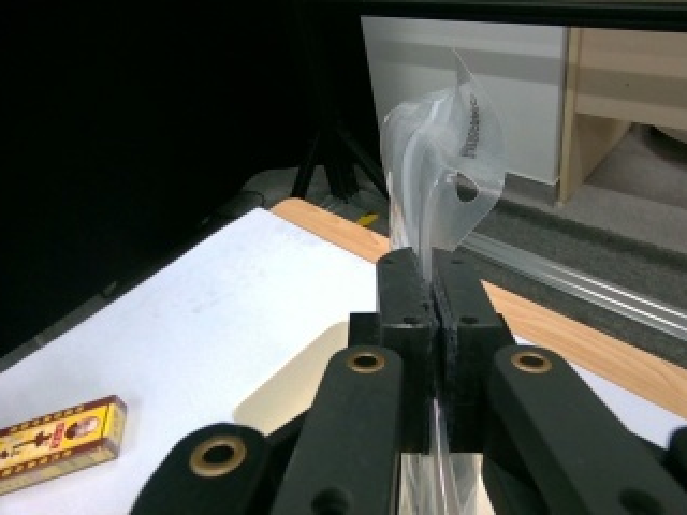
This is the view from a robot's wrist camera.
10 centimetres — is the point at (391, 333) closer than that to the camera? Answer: Yes
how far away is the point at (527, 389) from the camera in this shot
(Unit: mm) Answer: 61 millimetres
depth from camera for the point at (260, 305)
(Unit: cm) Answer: 57 centimetres
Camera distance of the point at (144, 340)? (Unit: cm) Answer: 57 centimetres
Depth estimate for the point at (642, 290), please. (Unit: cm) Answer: 119 centimetres
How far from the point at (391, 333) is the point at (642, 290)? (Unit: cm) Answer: 137 centimetres
